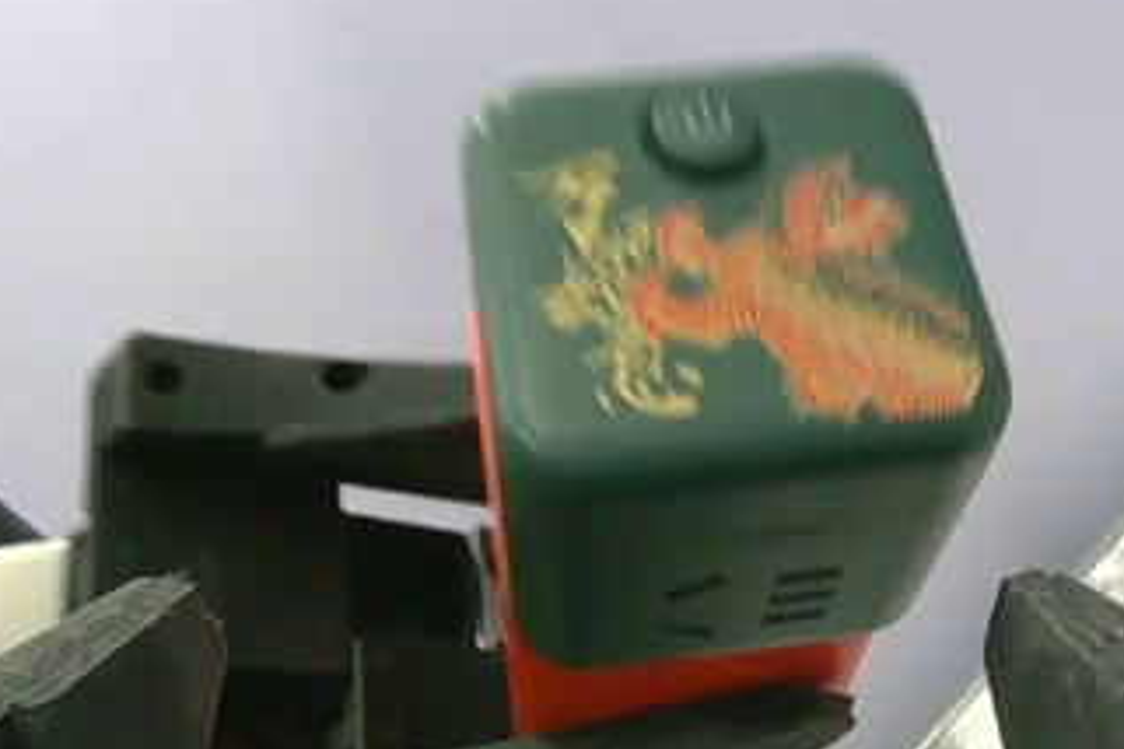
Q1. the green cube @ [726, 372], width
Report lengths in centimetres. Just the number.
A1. 5.6

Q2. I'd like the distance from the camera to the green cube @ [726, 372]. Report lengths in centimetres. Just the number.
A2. 14.5

